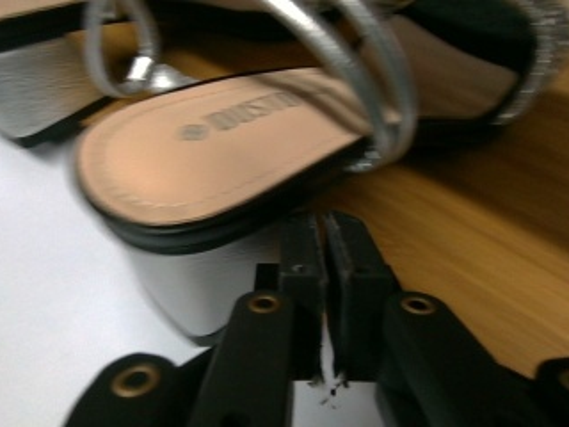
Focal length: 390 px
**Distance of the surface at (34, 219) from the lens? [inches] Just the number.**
6.3

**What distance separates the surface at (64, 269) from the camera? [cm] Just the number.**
14.7

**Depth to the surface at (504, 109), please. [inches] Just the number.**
6.5

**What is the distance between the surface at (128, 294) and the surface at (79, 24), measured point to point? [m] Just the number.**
0.112

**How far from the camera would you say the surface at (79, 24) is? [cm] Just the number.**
15.6

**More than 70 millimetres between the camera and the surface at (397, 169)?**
yes

